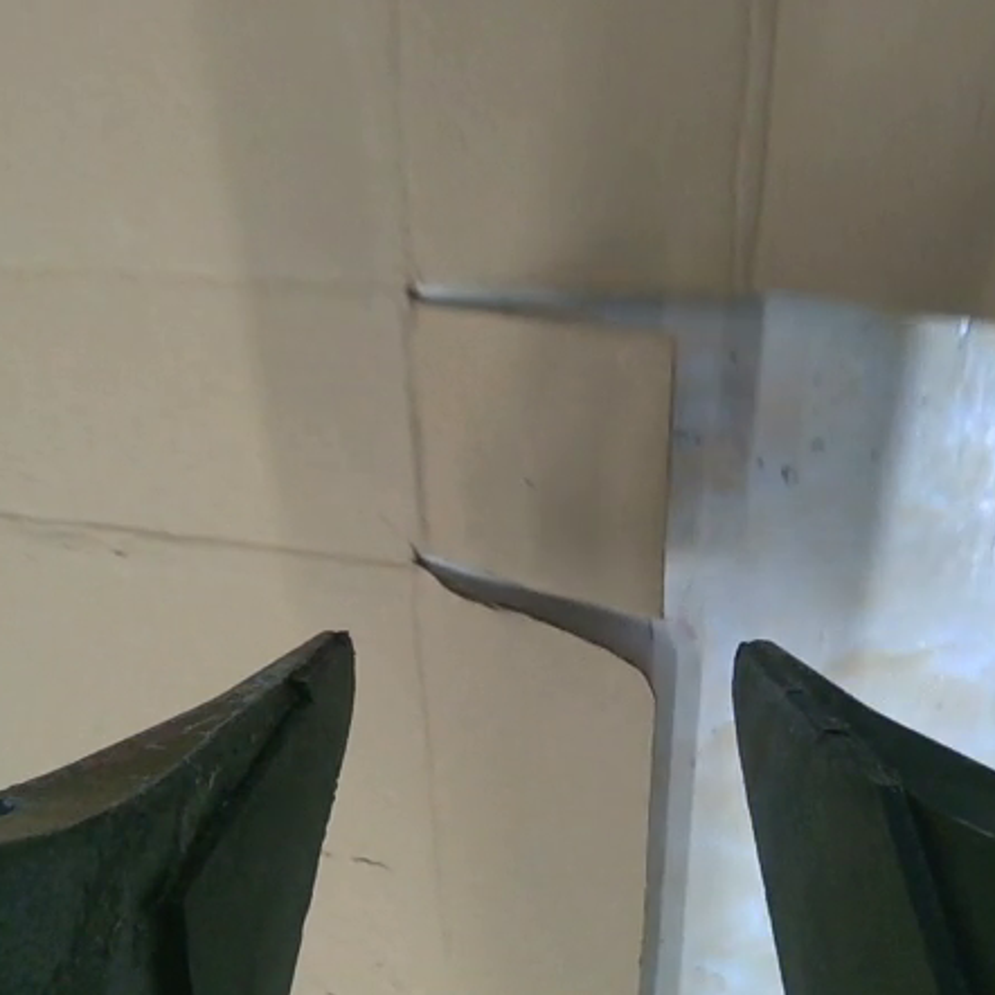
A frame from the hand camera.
- Jaw opening for the cardboard @ (543, 417)?
- Probably around 0.053 m.
